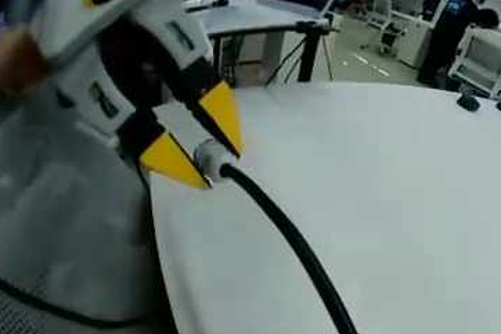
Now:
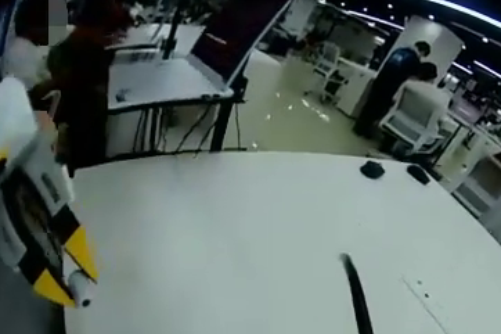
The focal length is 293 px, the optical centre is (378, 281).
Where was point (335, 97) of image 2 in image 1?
[393, 49]
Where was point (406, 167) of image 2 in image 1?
[495, 103]
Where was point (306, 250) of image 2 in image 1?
[432, 166]
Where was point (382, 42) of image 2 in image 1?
out of view
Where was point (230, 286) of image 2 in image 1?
[365, 195]
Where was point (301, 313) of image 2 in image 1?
[443, 225]
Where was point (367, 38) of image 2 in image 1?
out of view
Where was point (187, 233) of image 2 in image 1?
[303, 147]
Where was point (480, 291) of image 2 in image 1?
out of view
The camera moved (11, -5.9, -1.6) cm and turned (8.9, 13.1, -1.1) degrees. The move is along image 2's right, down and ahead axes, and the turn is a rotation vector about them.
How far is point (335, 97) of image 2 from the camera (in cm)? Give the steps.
Match in image 1: (393, 49)
Lens distortion: too large to triangulate
Depth: about 364.4 cm
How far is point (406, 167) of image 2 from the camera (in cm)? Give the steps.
Match in image 1: (495, 103)
Lens distortion: too large to triangulate
Depth: about 105.8 cm
